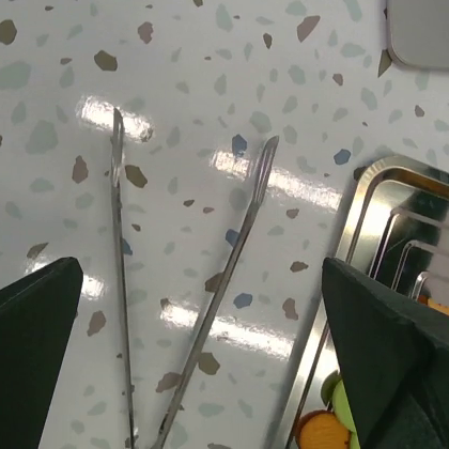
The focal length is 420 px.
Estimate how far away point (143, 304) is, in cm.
32.7
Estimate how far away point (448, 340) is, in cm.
7.6
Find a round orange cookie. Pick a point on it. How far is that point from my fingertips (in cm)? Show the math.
Where the fingertips would meet: at (199, 264), depth ≈ 14.8 cm
Round orange cookie: at (321, 432), depth ≈ 33.8 cm
Ahead = object depth − fingertip depth = 33.8 − 14.8 = 19.0 cm
Right of the fingertips ≈ 8.9 cm
Down from the fingertips ≈ 16.9 cm
Total distance = √(ahead² + right² + down²) = √(19.0² + 8.9² + 16.9²) = 26.9 cm
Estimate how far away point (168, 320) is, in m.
0.33
